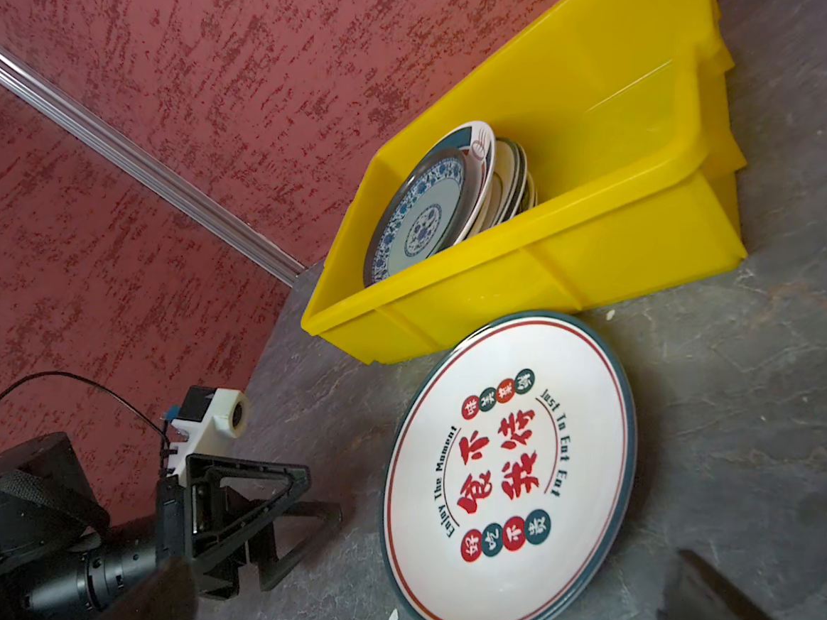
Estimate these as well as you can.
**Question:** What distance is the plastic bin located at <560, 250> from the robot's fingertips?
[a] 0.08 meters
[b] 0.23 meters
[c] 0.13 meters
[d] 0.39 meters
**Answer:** b

